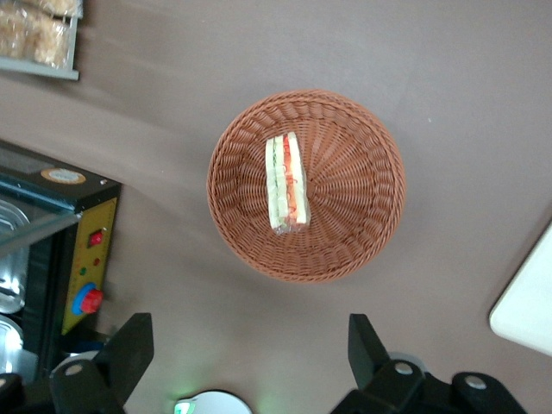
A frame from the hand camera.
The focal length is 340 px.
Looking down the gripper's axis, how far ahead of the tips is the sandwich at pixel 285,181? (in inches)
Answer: 11.9 in
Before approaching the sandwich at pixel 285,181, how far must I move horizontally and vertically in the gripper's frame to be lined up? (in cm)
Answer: 2.4 cm right / 4.4 cm up
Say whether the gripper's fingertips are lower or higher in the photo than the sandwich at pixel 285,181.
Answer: lower
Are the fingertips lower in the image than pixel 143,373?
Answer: no
